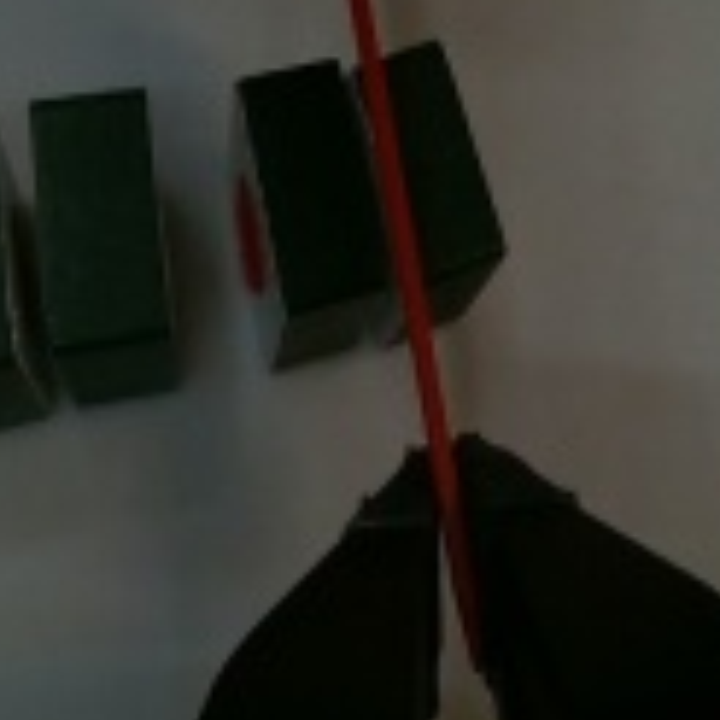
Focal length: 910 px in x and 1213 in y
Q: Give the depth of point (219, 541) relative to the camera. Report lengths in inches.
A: Approx. 7.0 in.
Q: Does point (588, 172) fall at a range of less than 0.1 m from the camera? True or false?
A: False.
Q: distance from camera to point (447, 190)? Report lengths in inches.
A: Approx. 6.1 in.
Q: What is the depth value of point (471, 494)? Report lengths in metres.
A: Approx. 0.122 m.
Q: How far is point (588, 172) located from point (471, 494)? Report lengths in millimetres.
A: Approx. 98 mm.
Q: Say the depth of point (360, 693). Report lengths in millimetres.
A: Approx. 80 mm.
